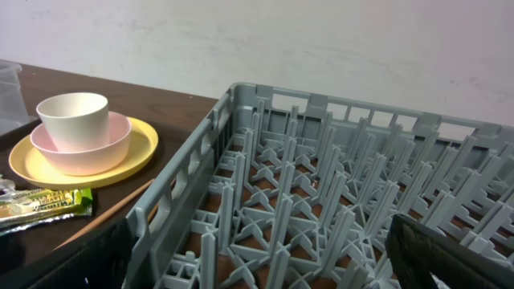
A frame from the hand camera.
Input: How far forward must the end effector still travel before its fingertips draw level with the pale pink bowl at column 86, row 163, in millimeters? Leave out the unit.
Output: 212
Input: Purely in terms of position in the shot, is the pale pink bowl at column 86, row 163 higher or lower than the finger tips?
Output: higher
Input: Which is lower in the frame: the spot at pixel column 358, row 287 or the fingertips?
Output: the spot at pixel column 358, row 287
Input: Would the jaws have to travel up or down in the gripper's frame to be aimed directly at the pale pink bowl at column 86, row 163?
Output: down
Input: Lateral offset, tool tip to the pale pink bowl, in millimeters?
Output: 213 left
